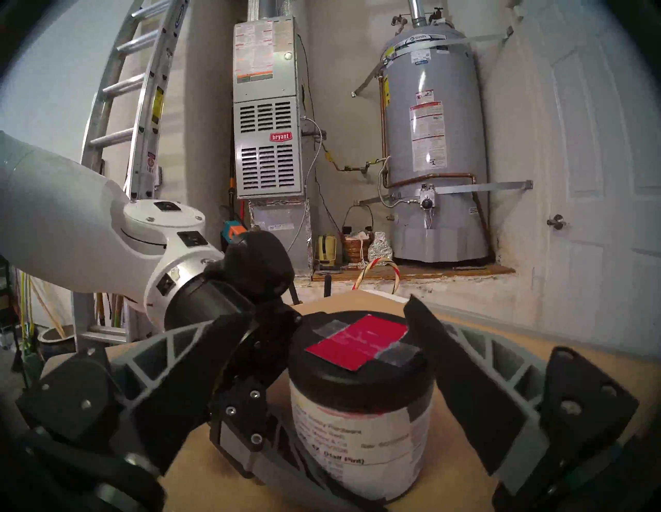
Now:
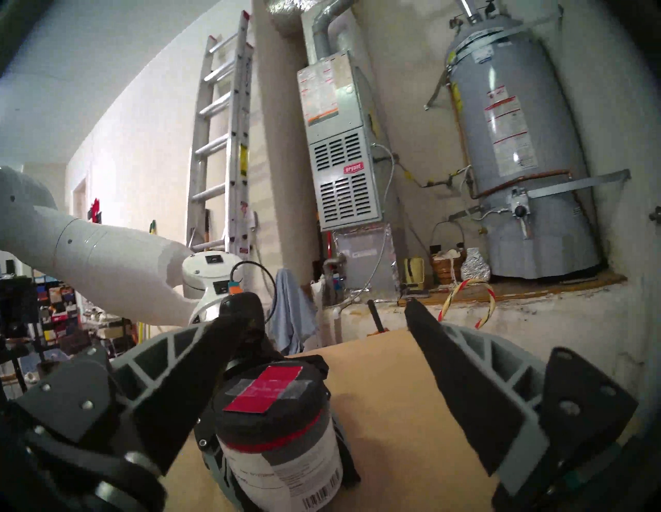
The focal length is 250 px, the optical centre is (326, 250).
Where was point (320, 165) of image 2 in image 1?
[244, 127]
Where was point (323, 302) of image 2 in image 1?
hidden
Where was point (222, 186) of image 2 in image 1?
[129, 132]
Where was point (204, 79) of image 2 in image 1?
[131, 14]
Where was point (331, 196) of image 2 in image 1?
[253, 162]
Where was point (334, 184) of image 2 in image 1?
[257, 150]
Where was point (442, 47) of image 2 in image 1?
[381, 39]
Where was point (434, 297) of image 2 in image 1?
[345, 273]
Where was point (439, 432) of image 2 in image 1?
hidden
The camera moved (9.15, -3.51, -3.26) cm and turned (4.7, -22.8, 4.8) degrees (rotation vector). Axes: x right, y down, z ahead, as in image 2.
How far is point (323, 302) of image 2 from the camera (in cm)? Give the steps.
Same point in image 1: hidden, so can't triangulate
Depth by eye ≈ 149.6 cm
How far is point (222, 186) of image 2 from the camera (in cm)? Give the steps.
Same point in image 1: (129, 132)
Lens distortion: too large to triangulate
Depth by eye ≈ 133.0 cm
